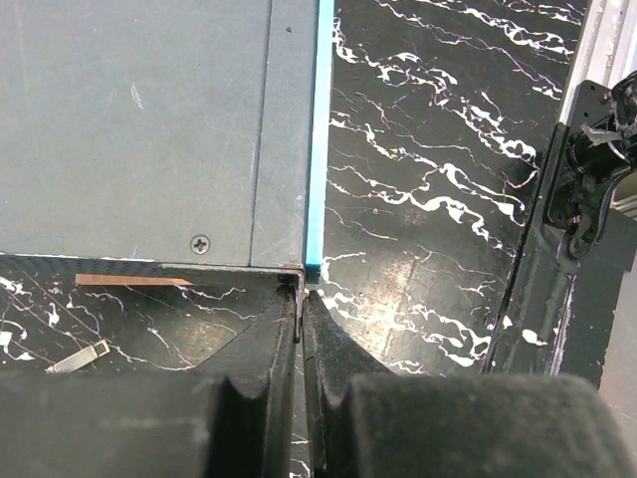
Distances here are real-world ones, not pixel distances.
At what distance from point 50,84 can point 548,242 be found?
502 mm

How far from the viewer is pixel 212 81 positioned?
0.424ft

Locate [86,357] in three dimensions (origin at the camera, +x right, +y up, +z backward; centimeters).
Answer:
(-21.6, -11.0, -39.0)

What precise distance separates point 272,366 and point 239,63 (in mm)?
94

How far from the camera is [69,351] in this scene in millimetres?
395

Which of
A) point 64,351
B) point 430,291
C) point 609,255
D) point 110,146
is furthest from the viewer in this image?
point 609,255

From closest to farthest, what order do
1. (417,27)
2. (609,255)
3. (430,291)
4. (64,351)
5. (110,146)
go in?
(110,146) < (64,351) < (430,291) < (609,255) < (417,27)

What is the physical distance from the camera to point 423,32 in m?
0.53

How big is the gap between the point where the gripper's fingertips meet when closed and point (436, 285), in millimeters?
340

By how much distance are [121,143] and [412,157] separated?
0.41 metres

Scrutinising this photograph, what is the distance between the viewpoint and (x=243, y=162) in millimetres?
124

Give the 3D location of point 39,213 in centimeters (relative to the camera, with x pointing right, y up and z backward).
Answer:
(-7.9, 0.7, -11.9)

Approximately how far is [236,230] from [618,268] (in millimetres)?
524

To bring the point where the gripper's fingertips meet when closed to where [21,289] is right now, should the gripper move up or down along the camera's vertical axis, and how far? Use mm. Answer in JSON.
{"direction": "down", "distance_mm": 29}

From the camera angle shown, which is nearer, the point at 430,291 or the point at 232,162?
the point at 232,162

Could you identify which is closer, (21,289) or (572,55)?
(21,289)

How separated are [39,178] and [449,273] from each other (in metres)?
0.41

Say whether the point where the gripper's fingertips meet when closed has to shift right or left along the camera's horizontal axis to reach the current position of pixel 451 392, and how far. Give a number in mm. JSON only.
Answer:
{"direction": "right", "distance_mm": 17}

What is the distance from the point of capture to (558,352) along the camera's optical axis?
0.46 meters

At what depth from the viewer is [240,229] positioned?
0.394 ft

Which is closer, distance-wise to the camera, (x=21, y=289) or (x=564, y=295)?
(x=21, y=289)

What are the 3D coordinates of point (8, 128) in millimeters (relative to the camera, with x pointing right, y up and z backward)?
(-92, 32, -123)

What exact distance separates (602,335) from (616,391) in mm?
60

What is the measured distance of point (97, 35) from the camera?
0.13m

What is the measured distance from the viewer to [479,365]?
1.465 ft

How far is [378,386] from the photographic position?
33 mm

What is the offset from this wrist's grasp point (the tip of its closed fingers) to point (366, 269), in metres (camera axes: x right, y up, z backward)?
(0.058, -0.013, -0.305)
